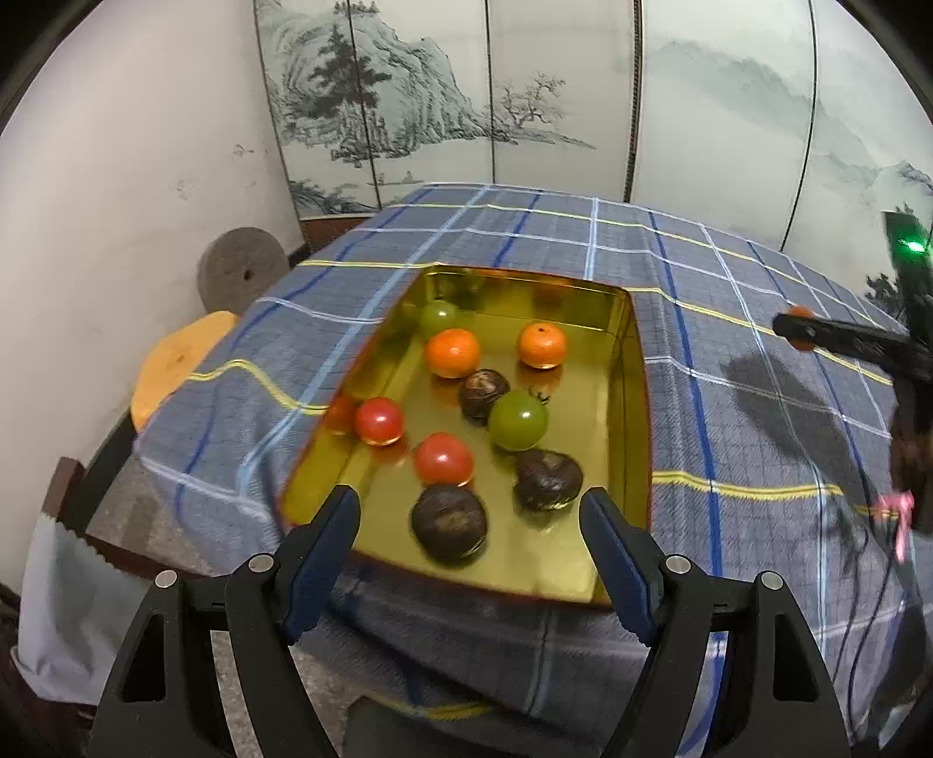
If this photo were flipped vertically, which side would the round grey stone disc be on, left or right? left
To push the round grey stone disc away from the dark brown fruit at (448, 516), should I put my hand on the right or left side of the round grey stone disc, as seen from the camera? right
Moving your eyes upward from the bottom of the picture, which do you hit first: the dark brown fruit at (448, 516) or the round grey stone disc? the dark brown fruit
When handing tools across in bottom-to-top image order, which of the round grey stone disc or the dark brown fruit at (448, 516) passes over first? the dark brown fruit
